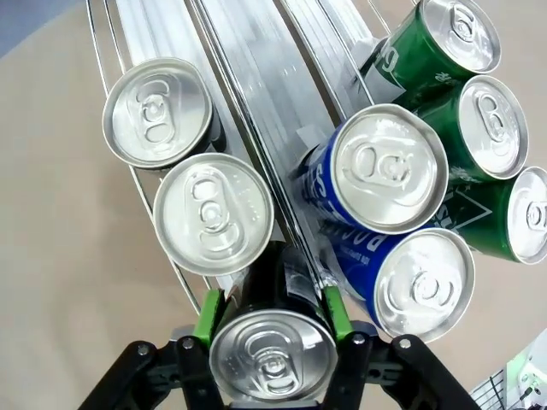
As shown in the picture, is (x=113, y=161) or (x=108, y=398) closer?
(x=108, y=398)

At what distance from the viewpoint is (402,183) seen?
4.54 inches

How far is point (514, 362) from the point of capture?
1.358ft

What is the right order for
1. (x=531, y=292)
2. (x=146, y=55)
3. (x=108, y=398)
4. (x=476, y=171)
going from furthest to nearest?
(x=531, y=292), (x=146, y=55), (x=476, y=171), (x=108, y=398)

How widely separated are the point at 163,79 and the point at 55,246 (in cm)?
22.0

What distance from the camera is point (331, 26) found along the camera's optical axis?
25.0 centimetres

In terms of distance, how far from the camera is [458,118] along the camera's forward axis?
0.117 m

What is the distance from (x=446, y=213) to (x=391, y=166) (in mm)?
85

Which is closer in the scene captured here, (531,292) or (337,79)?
(337,79)

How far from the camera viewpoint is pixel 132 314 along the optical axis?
9.79 inches

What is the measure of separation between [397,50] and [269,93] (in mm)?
122

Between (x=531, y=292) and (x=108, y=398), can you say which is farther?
(x=531, y=292)

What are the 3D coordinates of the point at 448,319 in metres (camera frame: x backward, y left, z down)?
(-0.119, -0.079, 0.051)

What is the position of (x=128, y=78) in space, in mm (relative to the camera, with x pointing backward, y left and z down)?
(-122, 67, -59)

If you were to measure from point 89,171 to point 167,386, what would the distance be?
0.219m

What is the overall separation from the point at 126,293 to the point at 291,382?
201 mm

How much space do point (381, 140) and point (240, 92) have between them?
0.164 m

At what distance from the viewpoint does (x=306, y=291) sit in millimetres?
128

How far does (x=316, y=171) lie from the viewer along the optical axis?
137 mm

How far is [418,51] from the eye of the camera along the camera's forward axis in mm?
132

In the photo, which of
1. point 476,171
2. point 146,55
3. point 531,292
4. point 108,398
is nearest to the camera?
point 108,398

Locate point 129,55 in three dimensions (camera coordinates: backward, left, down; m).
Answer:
(-0.240, 0.135, -0.140)

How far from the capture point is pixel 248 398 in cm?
10.7
